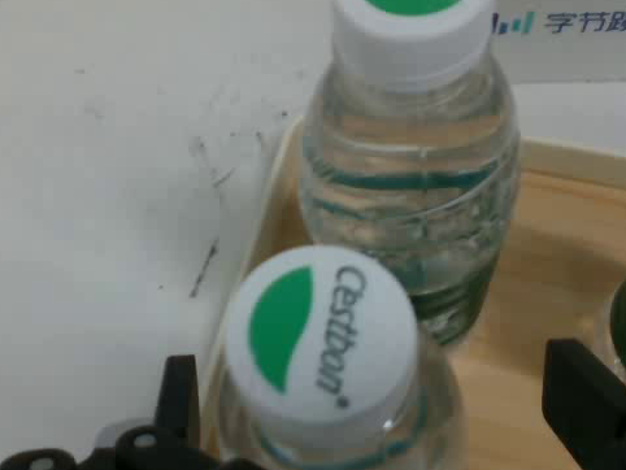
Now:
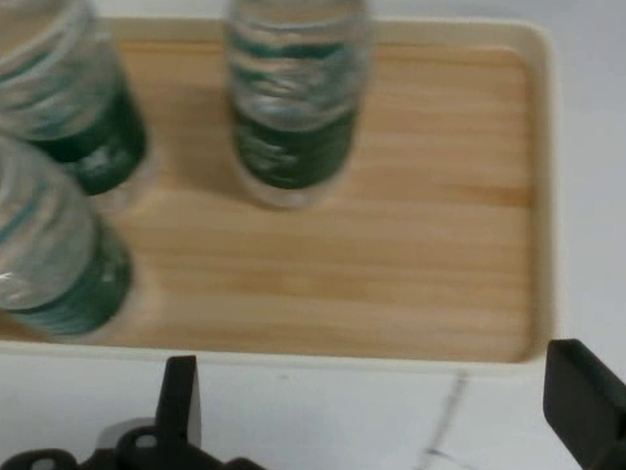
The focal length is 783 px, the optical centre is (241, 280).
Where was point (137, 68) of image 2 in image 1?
hidden
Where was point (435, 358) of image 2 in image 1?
out of view
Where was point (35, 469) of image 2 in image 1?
on the gripper
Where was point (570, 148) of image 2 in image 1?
out of view
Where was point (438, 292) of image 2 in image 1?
out of view
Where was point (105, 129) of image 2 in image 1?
[468, 289]
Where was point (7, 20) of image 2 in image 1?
[438, 130]
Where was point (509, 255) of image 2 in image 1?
out of view
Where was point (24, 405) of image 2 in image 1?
out of view
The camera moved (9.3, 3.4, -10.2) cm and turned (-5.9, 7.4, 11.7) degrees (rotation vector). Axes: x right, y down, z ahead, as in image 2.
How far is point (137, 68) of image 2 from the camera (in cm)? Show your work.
In image 1: hidden, so can't triangulate
Depth ~ 44.7 cm
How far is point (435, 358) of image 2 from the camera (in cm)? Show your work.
In image 1: out of view, so can't triangulate
Depth ~ 39.8 cm
